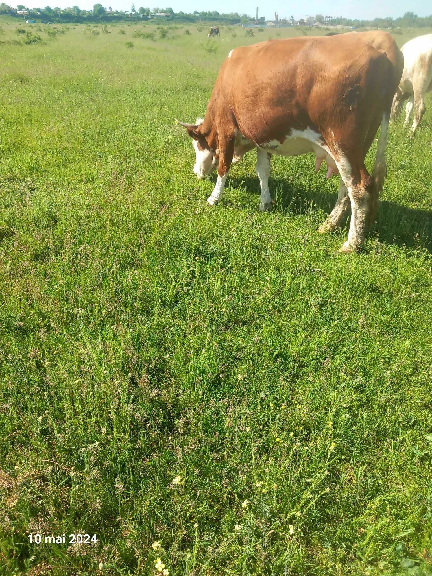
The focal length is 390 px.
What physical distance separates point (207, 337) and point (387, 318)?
1.73 meters

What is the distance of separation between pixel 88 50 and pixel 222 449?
76.3 ft

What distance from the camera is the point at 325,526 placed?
2.14m

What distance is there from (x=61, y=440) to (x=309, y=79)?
4.25 meters

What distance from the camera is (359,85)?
4047 millimetres

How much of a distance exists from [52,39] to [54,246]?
93.4ft

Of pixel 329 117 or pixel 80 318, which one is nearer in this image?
pixel 80 318

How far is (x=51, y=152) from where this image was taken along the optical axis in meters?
7.01

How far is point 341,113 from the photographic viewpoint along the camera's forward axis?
13.6 feet

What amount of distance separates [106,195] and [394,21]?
90997 mm

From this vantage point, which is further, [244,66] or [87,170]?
[87,170]

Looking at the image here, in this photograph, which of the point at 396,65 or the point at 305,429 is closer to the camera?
the point at 305,429

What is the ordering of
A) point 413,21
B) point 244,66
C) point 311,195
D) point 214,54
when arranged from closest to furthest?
point 244,66
point 311,195
point 214,54
point 413,21

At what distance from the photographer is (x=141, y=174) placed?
20.6 ft

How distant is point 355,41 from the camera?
4.20m

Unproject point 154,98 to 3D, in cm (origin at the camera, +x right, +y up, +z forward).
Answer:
(-174, 534, 1095)

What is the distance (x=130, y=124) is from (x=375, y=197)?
234 inches

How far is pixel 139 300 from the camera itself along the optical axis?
3686 millimetres

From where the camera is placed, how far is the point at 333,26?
2480 inches

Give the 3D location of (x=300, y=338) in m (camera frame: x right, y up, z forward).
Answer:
(0.71, -0.43, 3.28)

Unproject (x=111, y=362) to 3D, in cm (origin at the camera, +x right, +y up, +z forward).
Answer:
(-77, -55, 288)

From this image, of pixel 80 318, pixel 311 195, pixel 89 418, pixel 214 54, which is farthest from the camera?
pixel 214 54

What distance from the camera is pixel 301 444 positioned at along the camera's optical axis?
8.31ft
